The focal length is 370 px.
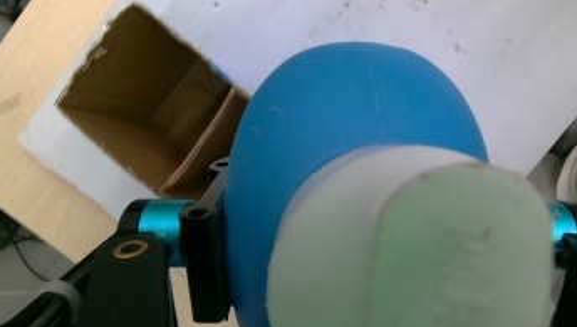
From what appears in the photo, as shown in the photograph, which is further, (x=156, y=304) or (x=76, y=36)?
(x=76, y=36)

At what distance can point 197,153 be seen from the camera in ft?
0.896

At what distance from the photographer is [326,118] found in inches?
3.16

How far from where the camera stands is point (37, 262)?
1205mm

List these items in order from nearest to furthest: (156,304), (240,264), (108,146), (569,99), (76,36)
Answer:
(156,304)
(240,264)
(108,146)
(569,99)
(76,36)

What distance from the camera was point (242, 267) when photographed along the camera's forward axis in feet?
0.279

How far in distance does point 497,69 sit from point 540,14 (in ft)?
0.262

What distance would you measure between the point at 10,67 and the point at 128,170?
31.4cm

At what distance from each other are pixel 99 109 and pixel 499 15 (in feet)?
1.417

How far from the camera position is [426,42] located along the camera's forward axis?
1.357 feet

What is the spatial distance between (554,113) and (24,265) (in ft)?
4.779

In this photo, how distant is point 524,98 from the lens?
41.0cm

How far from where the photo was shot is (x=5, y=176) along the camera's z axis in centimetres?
47.3

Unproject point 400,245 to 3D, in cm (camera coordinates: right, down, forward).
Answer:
(1.6, 1.2, 5.0)

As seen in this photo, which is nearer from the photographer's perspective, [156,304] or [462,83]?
[156,304]

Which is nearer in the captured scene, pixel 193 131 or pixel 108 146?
pixel 108 146

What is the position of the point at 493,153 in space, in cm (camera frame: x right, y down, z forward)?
(24.5, -1.2, 41.6)

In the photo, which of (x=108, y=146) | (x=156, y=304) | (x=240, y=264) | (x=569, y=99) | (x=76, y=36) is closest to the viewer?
(x=156, y=304)

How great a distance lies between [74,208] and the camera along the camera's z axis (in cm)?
47.0

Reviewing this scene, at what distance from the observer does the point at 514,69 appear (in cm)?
40.9

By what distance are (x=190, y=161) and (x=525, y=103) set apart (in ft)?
1.259

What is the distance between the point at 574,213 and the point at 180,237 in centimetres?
9.7

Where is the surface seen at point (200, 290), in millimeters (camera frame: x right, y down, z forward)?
(-21, 31, 88)
